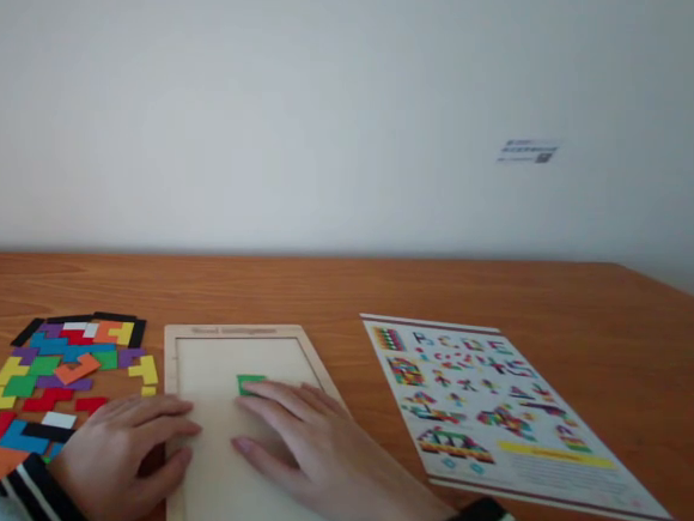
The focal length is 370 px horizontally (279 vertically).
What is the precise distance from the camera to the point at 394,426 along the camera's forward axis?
434mm

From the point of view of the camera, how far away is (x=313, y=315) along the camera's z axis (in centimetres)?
55.7

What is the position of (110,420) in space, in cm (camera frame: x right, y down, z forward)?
(-18.3, 18.1, 27.8)

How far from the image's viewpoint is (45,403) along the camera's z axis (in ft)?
1.003

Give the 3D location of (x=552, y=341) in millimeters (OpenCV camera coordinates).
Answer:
(223, 125, 643)

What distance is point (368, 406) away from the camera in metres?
0.447

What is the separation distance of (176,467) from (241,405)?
0.094m

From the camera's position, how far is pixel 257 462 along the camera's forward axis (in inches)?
13.11

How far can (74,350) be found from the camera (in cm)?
36.5

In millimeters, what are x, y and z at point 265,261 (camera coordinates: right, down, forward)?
(-129, 6, 653)

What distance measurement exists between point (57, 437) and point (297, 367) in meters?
0.264

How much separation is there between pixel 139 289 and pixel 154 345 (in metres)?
0.129

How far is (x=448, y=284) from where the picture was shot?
2.334 ft

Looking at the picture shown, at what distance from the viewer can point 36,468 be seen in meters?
0.226

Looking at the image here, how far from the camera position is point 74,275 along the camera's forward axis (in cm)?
48.1

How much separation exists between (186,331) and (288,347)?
125 millimetres
